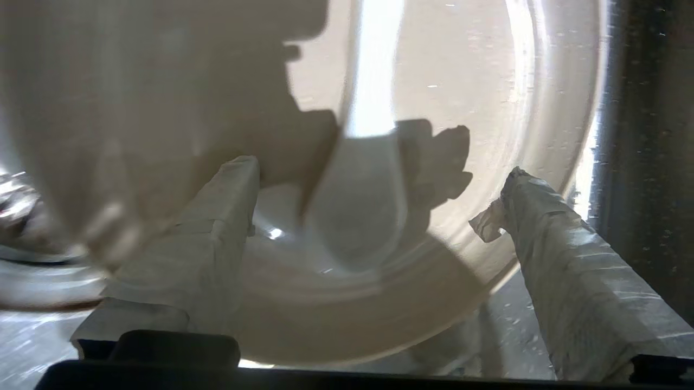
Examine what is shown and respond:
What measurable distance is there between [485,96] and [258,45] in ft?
0.335

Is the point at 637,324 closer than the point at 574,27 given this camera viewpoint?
Yes

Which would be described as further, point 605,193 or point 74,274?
point 605,193

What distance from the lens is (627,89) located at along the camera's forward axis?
0.181 m

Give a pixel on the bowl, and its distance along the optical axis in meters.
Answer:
(108, 136), 0.119 meters

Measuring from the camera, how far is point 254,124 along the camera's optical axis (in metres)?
0.135

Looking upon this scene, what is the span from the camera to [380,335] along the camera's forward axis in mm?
155

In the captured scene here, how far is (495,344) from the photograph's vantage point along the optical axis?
0.217 m

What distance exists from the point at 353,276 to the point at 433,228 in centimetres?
4.6

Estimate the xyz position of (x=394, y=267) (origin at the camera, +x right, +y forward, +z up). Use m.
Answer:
(0.022, 0.169, -0.034)

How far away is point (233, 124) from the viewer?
0.134m

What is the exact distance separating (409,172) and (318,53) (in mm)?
65

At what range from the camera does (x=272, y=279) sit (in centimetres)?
15.0

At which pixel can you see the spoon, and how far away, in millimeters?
[358, 200], 155 millimeters

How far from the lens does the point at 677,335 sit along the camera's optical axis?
70 millimetres

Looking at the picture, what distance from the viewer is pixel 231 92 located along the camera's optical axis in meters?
0.129

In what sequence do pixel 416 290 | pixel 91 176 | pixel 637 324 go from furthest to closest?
pixel 416 290 → pixel 91 176 → pixel 637 324

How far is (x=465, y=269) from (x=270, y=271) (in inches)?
3.67

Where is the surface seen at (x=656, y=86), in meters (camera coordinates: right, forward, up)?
(0.160, 0.179, 0.057)
